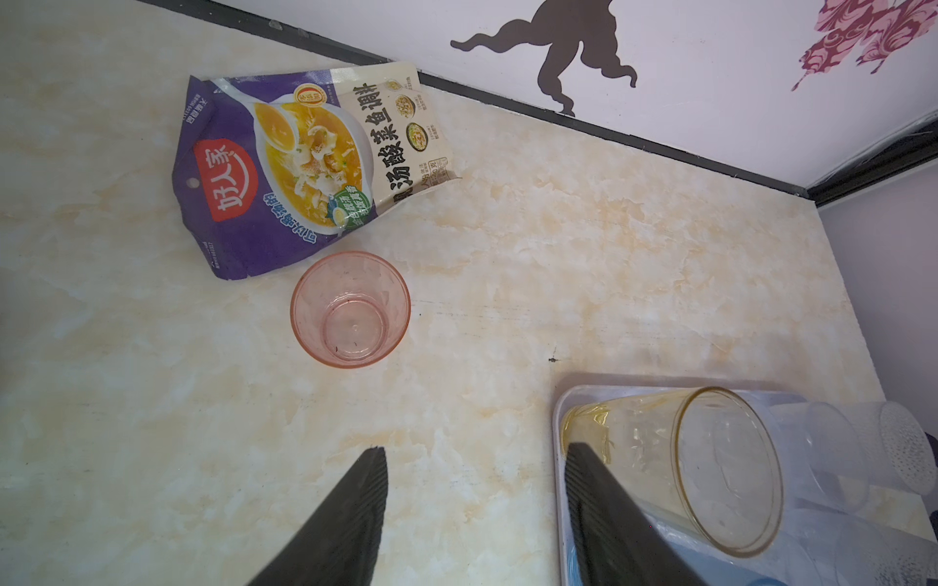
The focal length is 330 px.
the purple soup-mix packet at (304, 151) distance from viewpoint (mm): 302
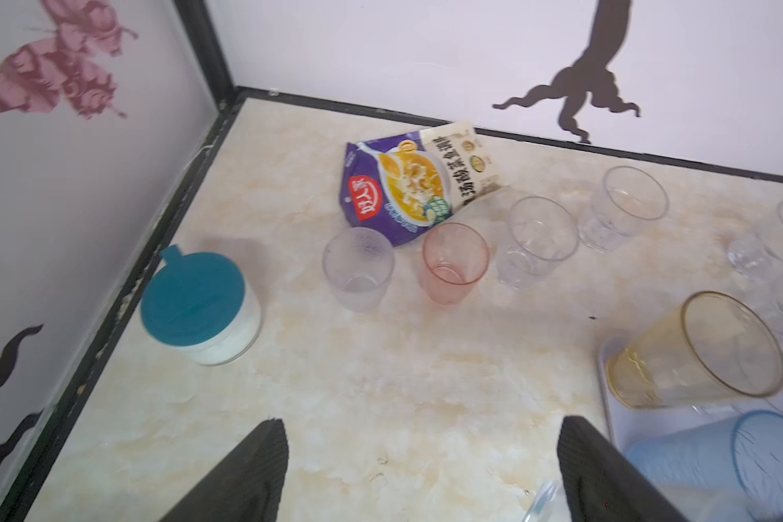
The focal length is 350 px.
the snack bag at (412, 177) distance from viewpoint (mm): 507
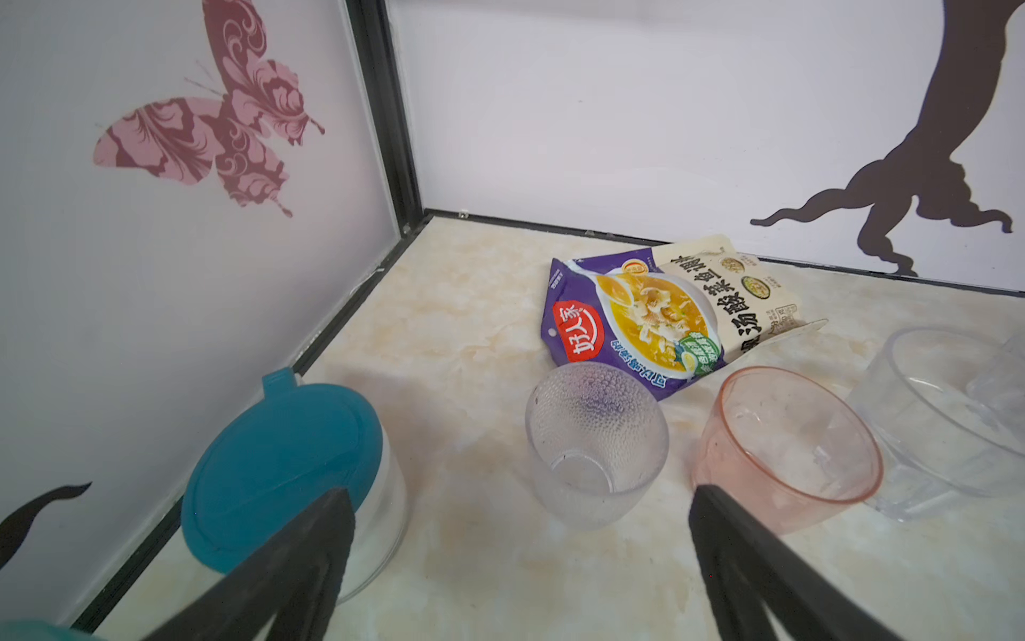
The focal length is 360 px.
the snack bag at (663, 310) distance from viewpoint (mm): 339
